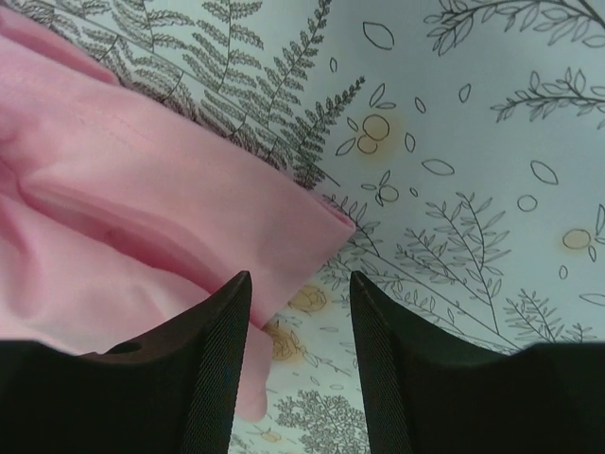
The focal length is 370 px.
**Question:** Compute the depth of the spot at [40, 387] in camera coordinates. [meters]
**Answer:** 0.036 m.

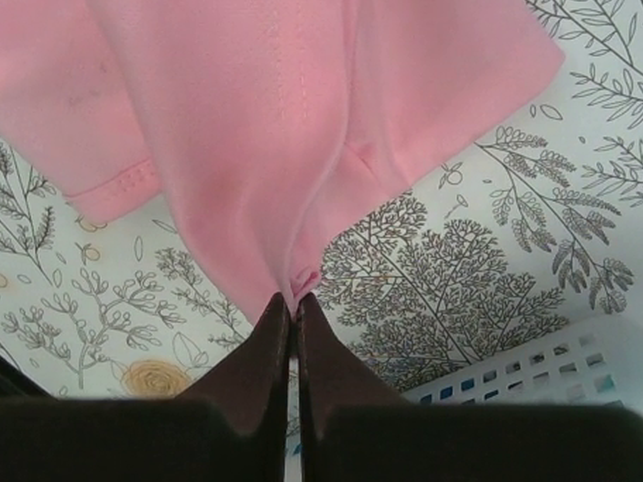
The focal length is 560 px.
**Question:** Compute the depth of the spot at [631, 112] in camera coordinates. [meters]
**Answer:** 0.190 m.

